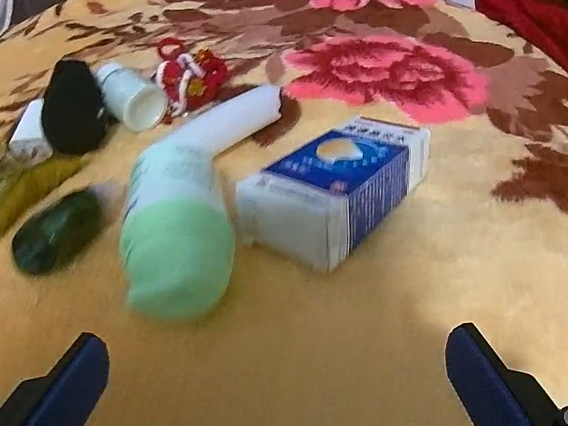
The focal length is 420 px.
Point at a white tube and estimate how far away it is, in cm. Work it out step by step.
Pixel: (230, 122)
Opposite edges: (215, 106), (235, 144)
Span in pixels = sqrt((235 - 215)^2 + (144 - 106)^2) = 43 px
True span ≈ 3.0 cm
Distance from the camera = focal length * true span / span in pixels = 420 * 3.0 / 43 = 29.3 cm
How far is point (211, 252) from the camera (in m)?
0.15
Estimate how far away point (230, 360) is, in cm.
15.3
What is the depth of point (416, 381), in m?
0.14
